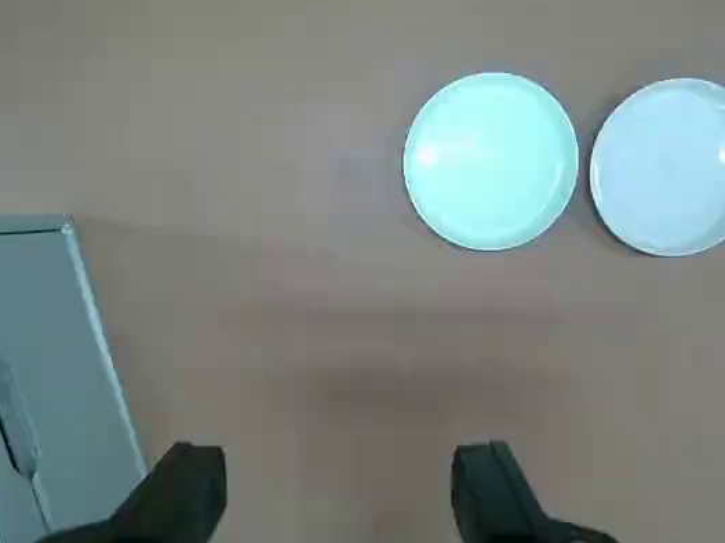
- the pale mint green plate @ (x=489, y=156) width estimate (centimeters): 18.5
